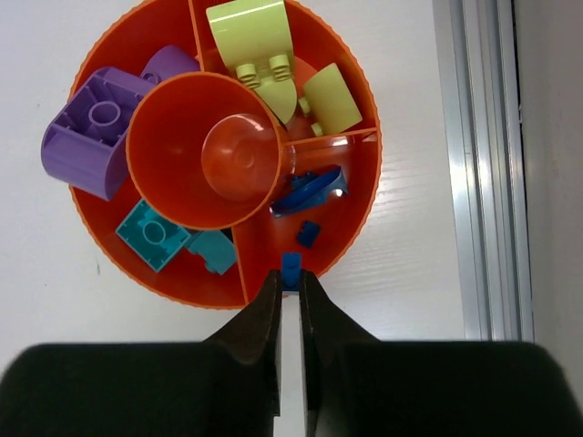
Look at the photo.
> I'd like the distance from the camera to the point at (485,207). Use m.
0.268 metres
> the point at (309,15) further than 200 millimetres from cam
no
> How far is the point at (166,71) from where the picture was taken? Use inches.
7.3 inches
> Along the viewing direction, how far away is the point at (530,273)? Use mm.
288 millimetres
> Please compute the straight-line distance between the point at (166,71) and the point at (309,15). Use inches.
3.2 inches
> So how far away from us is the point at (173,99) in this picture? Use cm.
14.9 centimetres
